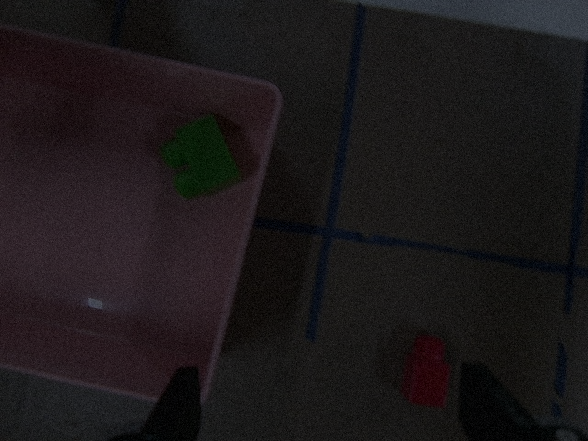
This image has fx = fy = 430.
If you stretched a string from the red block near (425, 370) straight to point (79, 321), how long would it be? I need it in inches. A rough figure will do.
12 inches
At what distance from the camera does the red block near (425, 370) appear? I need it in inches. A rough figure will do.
15 inches
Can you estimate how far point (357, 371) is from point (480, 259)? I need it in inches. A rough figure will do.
6 inches
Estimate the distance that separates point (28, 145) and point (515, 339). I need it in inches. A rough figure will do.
19 inches
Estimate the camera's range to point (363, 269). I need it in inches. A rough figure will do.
16 inches
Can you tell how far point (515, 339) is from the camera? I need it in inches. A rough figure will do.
16 inches
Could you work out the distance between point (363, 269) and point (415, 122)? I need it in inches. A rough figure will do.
6 inches
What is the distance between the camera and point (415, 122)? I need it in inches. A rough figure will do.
16 inches
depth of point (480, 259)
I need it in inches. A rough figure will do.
16 inches
